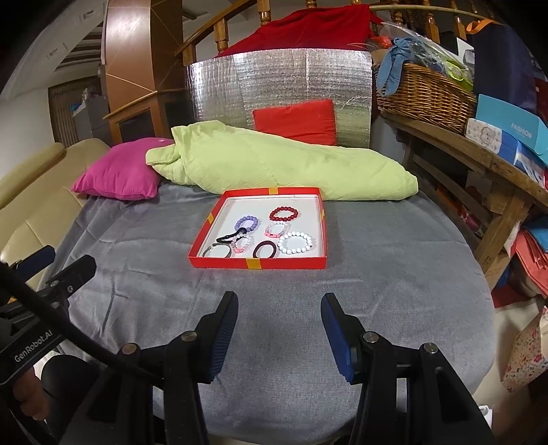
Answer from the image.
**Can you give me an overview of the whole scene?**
A grey cloth-covered surface fills the middle of a cluttered room, with black grippers in the foreground and a shallow box of ring-shaped bands resting on the cloth. Pink, light green and red pillows or cushions lie toward the back, in front of a silvery panel. On the right, a wooden bench or shelf holds a wicker basket and other belongings.

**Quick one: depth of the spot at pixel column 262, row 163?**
555 millimetres

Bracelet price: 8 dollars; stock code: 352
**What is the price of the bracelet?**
8 dollars

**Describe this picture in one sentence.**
Two black grippers reach over a grey cloth-covered surface toward a shallow red-edged box holding several bracelets or hair ties, with pillows behind it.

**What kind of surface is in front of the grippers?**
It is a broad, flat surface covered with a grey cloth.

